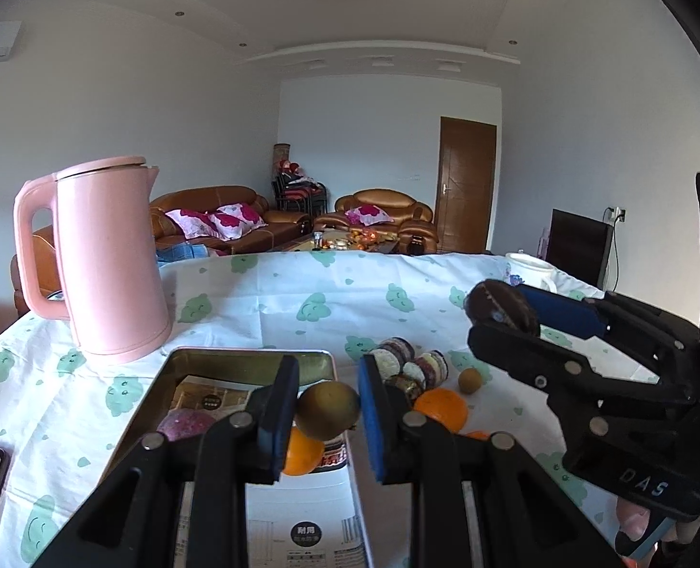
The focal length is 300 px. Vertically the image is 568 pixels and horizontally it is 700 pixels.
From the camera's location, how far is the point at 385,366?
28.8 centimetres

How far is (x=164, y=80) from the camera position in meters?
1.975

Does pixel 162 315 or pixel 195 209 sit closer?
pixel 162 315

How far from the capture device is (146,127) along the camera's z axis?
1984 millimetres

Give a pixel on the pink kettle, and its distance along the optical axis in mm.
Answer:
[111, 259], 232 mm

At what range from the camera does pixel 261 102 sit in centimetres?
370.1

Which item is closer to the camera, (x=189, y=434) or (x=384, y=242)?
(x=189, y=434)

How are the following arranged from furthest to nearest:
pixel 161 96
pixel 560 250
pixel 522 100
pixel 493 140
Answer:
pixel 493 140
pixel 522 100
pixel 161 96
pixel 560 250

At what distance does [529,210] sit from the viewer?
2.775 m

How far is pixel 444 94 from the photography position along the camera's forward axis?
361.7 centimetres

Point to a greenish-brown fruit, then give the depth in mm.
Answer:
(328,409), 103 mm

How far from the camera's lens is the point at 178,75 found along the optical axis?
2119 millimetres

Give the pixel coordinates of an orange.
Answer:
[302,455]

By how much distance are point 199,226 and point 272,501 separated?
8.002ft

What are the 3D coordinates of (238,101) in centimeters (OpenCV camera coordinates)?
(-145.0, -248.4, 320.9)

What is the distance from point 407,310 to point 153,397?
371 millimetres

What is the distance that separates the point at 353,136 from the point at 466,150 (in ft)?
5.691

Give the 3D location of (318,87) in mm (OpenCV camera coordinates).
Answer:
(-446, -3183, 3948)

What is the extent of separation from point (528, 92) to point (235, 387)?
3885 mm

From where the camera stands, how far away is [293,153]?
14.401 ft
